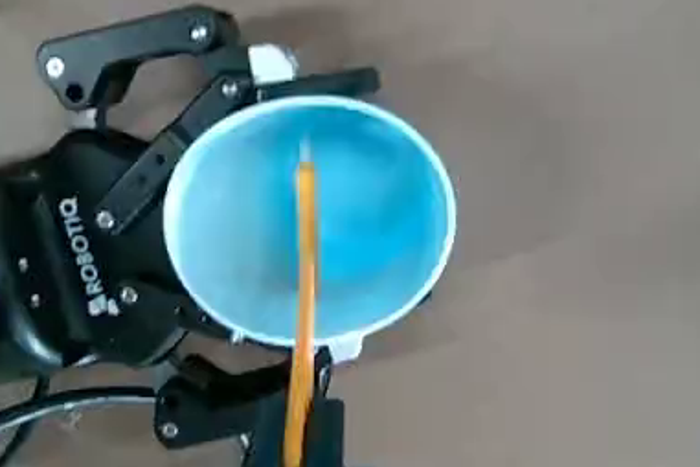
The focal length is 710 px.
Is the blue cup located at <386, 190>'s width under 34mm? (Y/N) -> N
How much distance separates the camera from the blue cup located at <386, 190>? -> 197mm
